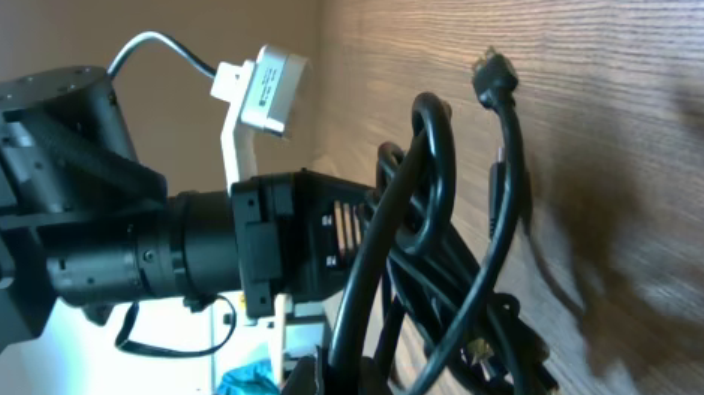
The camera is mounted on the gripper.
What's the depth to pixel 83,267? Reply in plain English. Pixel 83,267 has a depth from the camera of 23.6cm.
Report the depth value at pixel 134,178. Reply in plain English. Pixel 134,178 is at a depth of 23.4cm.
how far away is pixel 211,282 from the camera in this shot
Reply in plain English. The z-distance from the camera to pixel 211,282 is 24.1cm.
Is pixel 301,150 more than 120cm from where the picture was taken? no
